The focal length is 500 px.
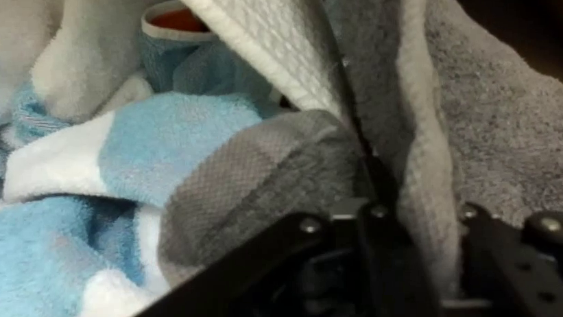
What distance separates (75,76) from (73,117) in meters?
0.030

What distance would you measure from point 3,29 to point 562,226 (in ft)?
0.982

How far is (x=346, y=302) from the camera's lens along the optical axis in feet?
0.413

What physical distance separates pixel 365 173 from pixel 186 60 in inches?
8.05

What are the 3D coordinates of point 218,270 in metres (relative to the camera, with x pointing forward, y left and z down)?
(0.106, 0.013, 0.023)

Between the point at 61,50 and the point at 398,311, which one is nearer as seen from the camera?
the point at 398,311

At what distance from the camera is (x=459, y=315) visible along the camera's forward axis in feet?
0.306

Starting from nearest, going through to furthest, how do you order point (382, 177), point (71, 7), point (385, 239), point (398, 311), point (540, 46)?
point (398, 311) → point (385, 239) → point (382, 177) → point (71, 7) → point (540, 46)

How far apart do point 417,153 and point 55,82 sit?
258 mm

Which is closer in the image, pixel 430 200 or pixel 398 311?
pixel 398 311

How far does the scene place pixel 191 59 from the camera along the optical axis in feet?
1.071

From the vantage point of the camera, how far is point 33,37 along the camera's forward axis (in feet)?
0.997

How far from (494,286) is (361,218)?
3.8 cm

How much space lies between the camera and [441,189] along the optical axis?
4.64 inches

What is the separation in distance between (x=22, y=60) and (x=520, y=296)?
0.304 meters

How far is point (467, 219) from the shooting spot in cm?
12.4

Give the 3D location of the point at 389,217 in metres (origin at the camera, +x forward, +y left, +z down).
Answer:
(0.126, -0.027, 0.015)

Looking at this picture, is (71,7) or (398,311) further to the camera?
(71,7)

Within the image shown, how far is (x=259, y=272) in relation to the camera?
0.105 m

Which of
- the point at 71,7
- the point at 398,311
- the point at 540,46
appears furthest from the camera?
the point at 540,46

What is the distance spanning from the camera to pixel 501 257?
10.0cm

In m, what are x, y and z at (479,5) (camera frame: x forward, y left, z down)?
(0.458, -0.185, -0.143)

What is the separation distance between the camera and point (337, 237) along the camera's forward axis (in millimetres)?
126
